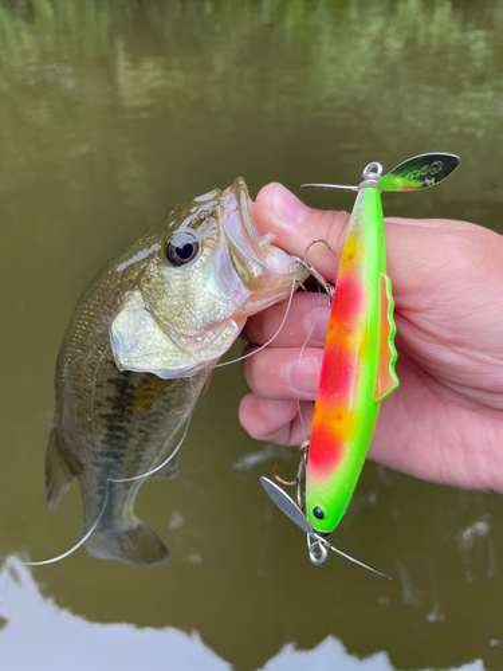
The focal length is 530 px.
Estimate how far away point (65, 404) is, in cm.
19.8
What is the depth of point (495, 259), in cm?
15.5
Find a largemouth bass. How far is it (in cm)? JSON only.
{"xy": [153, 354], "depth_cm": 17.0}
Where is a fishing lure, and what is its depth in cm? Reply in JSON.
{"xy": [353, 358], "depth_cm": 13.9}
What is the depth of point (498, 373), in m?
0.173
